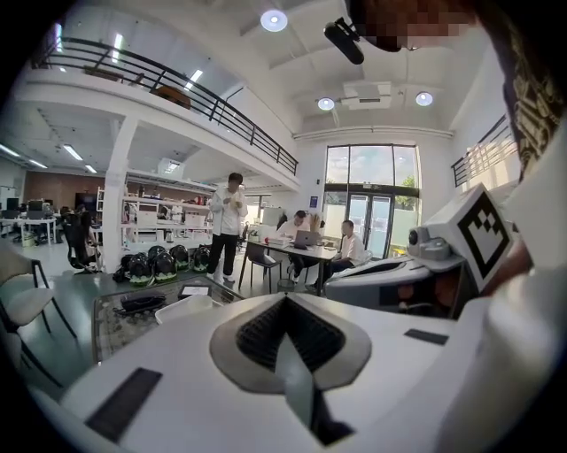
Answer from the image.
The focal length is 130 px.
In three-dimensional space, how far apart are the person at (228, 221) and pixel (199, 257), in feet?
2.7 ft.
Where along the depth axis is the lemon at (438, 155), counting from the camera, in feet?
The camera can't see the lemon from here.
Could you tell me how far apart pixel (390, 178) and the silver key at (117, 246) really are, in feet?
I can't spot any silver key.
